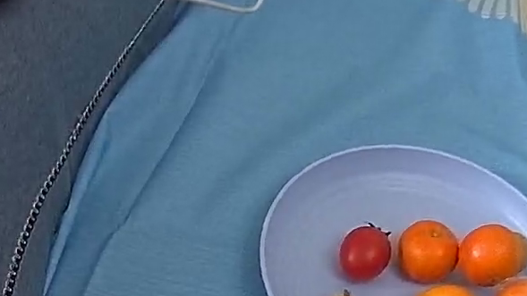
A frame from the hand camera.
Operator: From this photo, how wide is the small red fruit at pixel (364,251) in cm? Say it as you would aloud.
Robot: Three centimetres
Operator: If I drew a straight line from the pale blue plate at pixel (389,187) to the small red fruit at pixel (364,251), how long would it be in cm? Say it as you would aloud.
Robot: Seven centimetres
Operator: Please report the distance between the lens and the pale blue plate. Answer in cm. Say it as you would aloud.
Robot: Forty-four centimetres
